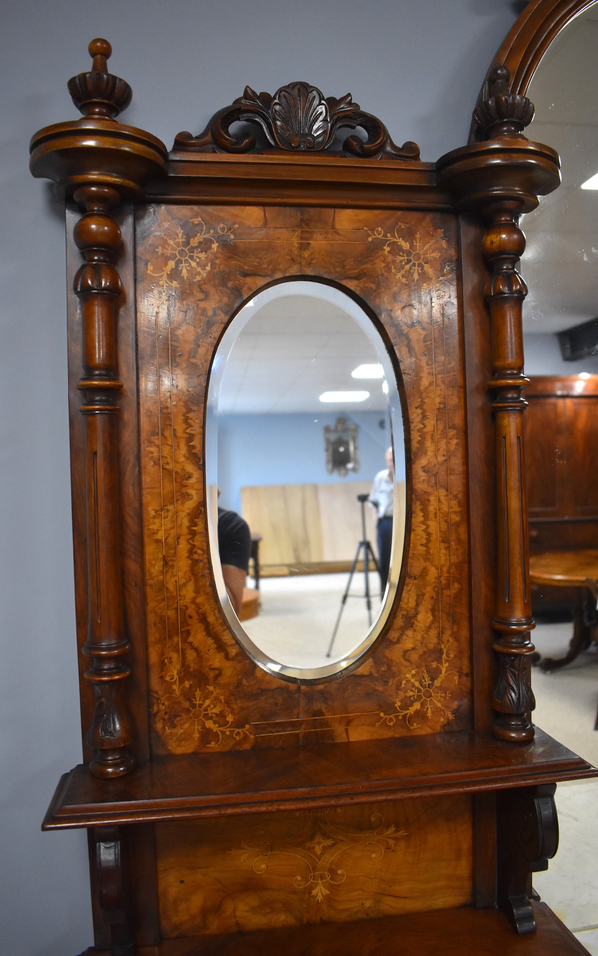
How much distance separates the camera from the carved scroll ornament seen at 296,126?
108.0 cm
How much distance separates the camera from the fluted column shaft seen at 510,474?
108.7 cm
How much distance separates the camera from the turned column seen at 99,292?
100.4 cm
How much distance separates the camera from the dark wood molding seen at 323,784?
99.0 cm
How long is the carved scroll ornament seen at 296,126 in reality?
30.4 cm
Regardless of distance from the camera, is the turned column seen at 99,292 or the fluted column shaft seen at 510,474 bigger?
the turned column
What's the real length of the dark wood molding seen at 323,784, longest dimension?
62.3 cm
